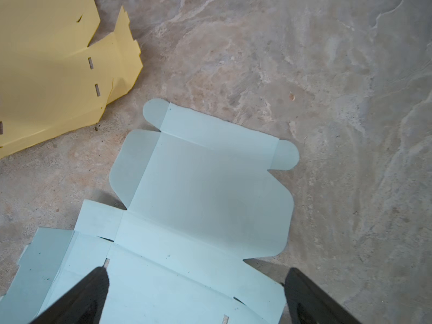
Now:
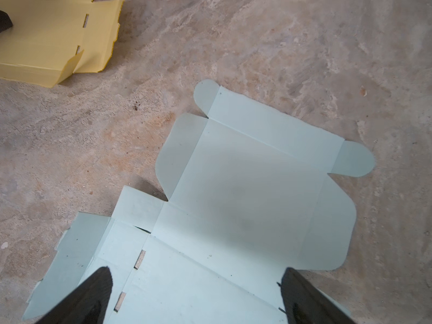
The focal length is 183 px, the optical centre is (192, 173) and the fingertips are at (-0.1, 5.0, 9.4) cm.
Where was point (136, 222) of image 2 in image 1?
[98, 232]
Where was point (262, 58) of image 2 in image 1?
[205, 76]
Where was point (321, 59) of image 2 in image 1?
[255, 72]
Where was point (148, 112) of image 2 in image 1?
[107, 131]
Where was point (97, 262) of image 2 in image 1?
[64, 274]
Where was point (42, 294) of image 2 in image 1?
[7, 310]
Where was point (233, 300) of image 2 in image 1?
[192, 295]
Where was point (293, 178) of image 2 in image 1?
[237, 177]
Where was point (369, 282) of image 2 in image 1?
[311, 263]
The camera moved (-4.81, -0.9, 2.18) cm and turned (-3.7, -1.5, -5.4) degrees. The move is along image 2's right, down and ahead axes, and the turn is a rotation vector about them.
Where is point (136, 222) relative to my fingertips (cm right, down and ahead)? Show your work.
Match in image 1: (98, 232)
Lens distortion: small
Corrected for the turn = (98, 232) rotated by (3.7, 1.5, 5.4) degrees = (101, 210)
Disparity in x = 101 - 136 = -35 px
Pixels from centre = 101 - 192 = -91 px
Depth = (focal length × move right - pixels from centre × move ahead) / disparity = (183 × (-4.81) - (-91) × 2.18) / (-35) = (-880.23 - (-198.38)) / (-35) = -681.85 / (-35) = 19.5 cm
Right of the camera ≈ -6.0 cm
Down from the camera ≈ 4.8 cm
From the fingertips = (right, down, depth) - fingertips = (-6.0, 4.8, 19.5) - (-0.1, 5.0, 9.4) = (-5.9, -0.2, 10.1) cm
Between the fingers? no
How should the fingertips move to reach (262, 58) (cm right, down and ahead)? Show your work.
Match in image 1: (205, 76)
Lens distortion: small
Corrected for the turn = (205, 76) rotated by (3.7, 1.5, 5.4) degrees = (220, 62)
Disparity in x = 220 - 262 = -42 px
Pixels from centre = 220 - 192 = 28 px
Depth = (focal length × move right - pixels from centre × move ahead) / disparity = (183 × (-4.81) - 28 × 2.18) / (-42) = (-880.23 - 61.04) / (-42) = -941.27 / (-42) = 22.4 cm
Right of the camera ≈ 8.6 cm
Down from the camera ≈ -13.2 cm
From the fingertips = (right, down, depth) - fingertips = (8.6, -13.2, 22.4) - (-0.1, 5.0, 9.4) = (8.7, -18.2, 13.0) cm
Between the fingers? no
